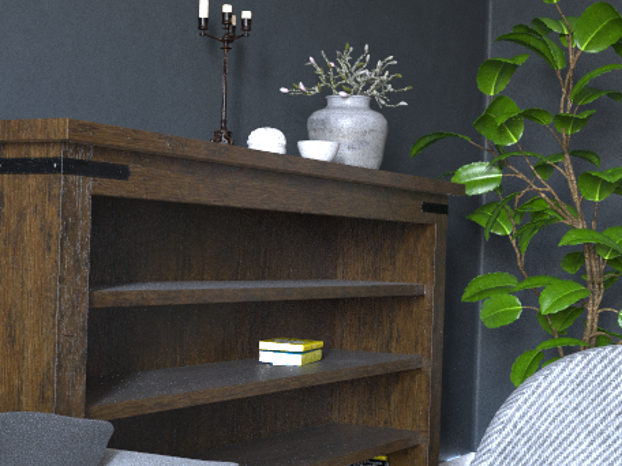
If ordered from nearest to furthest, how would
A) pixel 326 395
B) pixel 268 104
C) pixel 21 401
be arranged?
pixel 21 401
pixel 268 104
pixel 326 395

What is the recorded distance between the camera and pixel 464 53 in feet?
16.7

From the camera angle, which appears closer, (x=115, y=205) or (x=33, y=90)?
(x=33, y=90)

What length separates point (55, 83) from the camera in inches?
114

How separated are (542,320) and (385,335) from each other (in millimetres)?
698

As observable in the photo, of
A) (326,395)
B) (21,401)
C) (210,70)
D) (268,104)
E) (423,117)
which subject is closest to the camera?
(21,401)

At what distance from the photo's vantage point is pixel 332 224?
13.1 ft

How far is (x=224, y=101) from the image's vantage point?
327 cm

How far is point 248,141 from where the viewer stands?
3.30m

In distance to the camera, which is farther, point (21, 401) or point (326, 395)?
point (326, 395)

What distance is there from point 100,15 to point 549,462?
174 cm

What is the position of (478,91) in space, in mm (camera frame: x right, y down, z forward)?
(721, -608, 5220)

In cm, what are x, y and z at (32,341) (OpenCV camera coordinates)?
(-53, 21, 231)

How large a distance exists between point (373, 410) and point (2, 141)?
1970mm

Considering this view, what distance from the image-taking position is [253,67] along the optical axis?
365 cm

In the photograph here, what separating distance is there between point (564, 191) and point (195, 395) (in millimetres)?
2769

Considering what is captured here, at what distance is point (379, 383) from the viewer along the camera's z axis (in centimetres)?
395

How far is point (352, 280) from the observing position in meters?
4.01

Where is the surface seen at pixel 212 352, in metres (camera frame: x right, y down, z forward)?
(-0.28, 0.34, 3.41)

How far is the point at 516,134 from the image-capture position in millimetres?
3977

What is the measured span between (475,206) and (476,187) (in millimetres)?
1091

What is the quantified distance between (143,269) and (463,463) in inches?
97.1

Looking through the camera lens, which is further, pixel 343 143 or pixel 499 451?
pixel 343 143
